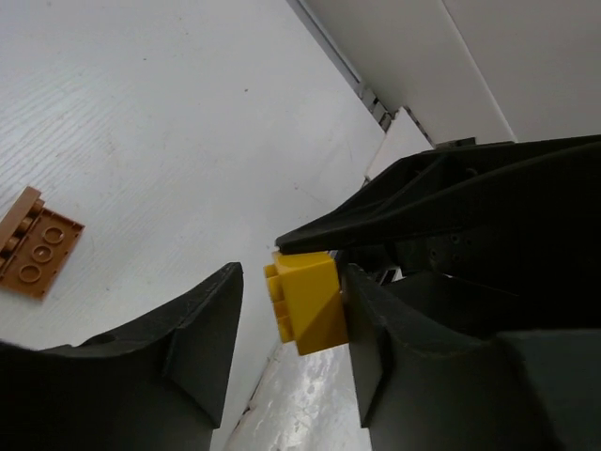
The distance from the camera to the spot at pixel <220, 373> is 11.5 cm.
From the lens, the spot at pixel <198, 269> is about 35.8 cm away.
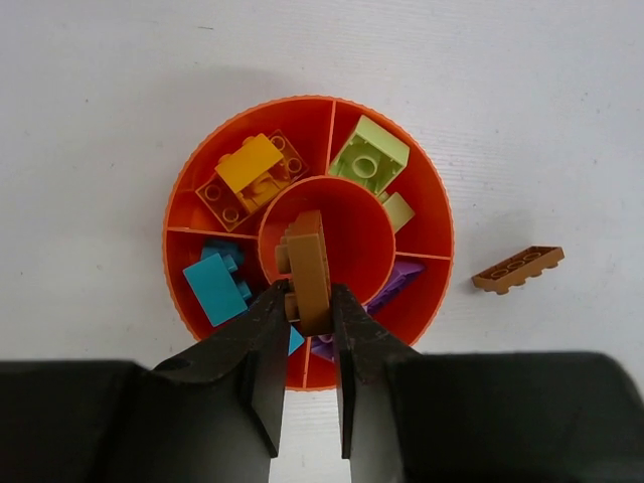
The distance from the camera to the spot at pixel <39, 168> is 25.2 cm.
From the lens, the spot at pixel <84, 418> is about 3.4 cm away.
